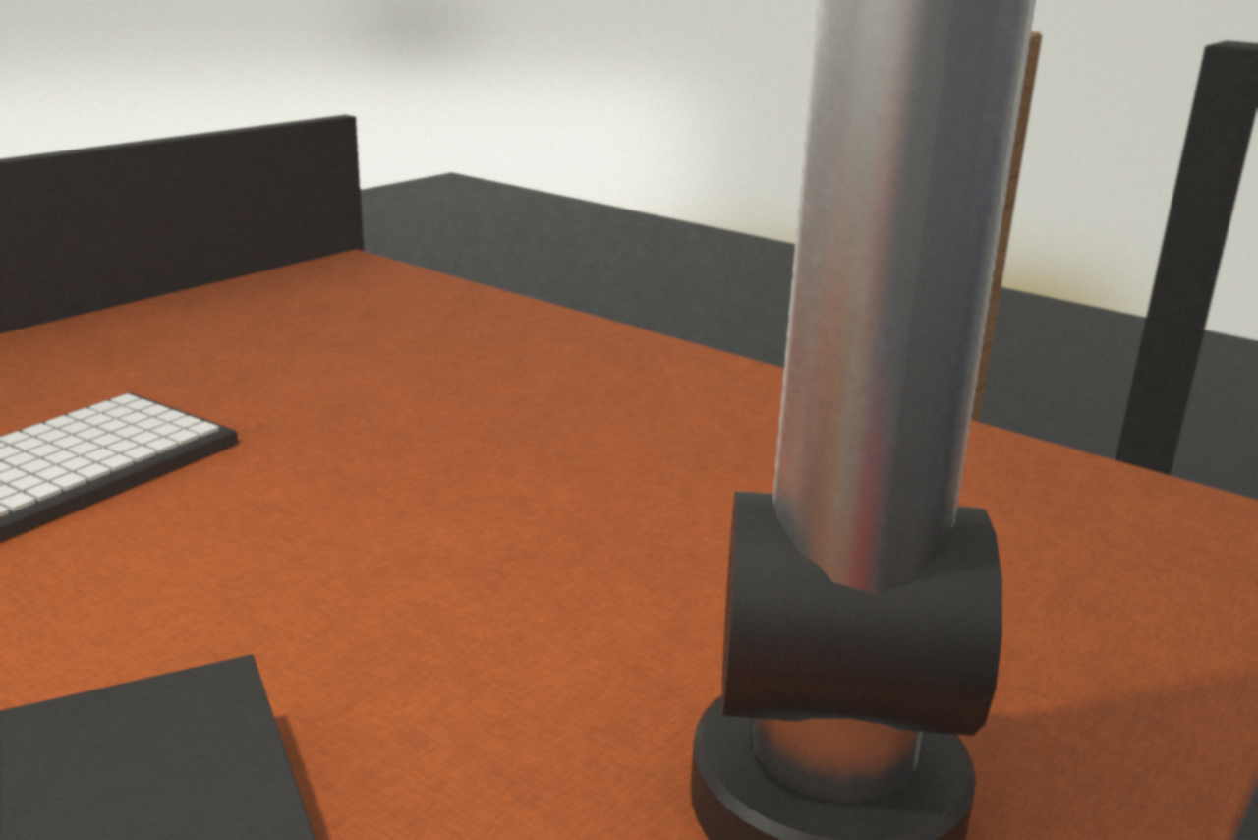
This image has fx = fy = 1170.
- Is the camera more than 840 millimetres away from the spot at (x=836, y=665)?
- no
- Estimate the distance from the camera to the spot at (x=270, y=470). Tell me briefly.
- It's about 878 millimetres away.
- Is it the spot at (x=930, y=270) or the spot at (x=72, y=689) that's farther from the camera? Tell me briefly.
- The spot at (x=72, y=689) is more distant.
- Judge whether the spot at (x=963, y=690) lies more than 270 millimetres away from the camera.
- yes
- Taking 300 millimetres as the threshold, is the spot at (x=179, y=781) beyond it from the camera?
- yes
